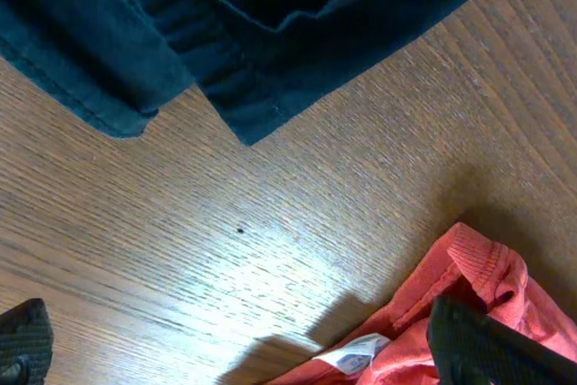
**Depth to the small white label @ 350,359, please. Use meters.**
0.203 m

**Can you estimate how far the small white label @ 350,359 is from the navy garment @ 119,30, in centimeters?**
19.1 cm

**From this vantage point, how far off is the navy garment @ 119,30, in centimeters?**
9.0 cm

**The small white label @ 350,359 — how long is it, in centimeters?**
3.3 cm

